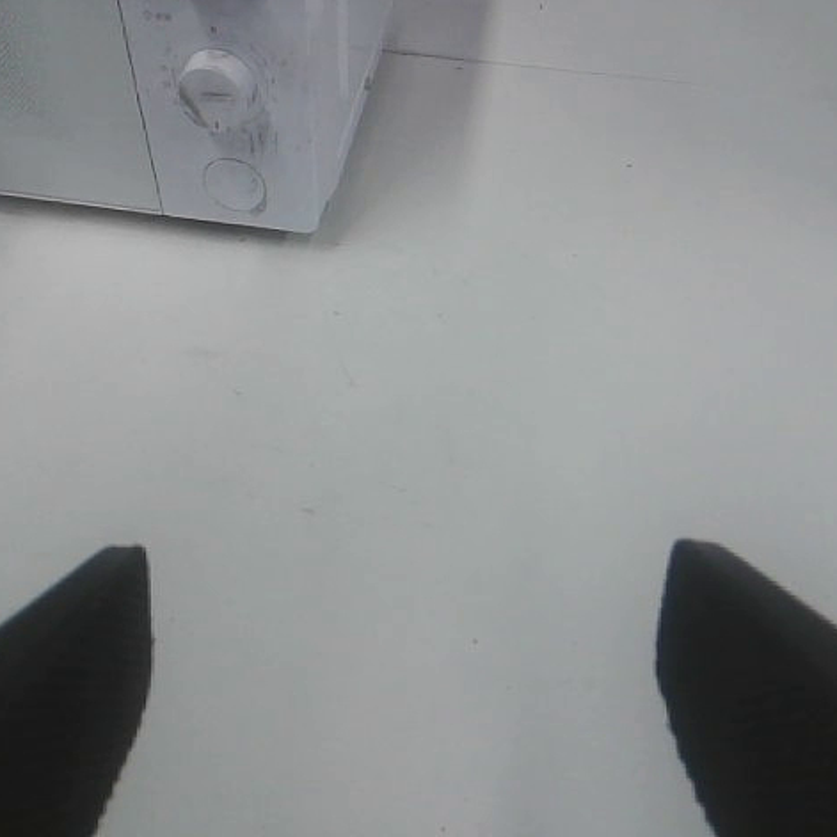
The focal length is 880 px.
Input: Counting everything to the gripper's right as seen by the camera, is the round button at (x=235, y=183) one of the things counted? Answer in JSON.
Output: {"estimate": "no"}
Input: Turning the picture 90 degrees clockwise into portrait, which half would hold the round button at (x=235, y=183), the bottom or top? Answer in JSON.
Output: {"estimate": "top"}
